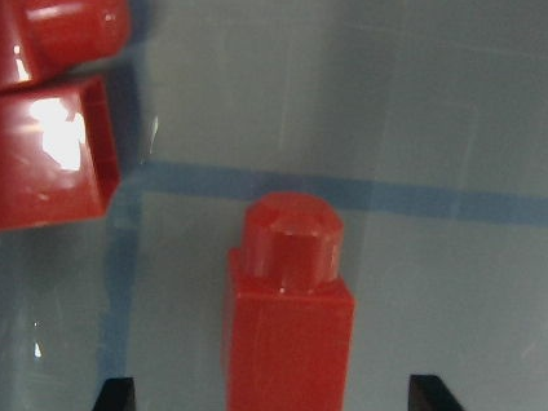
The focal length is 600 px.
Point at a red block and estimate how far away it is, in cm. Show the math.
Location: (287, 319)
Endpoints: (229, 307), (354, 310)
Size in pixels = √((354 − 229)² + (310 − 307)²) = 125 px
Real size ≈ 3.2 cm
Depth = focal length × real size / size in pixels = 600 × 3.2 / 125 = 15.4 cm
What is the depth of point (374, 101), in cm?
17.7
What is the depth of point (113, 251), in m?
0.185
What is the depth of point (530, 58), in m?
0.177
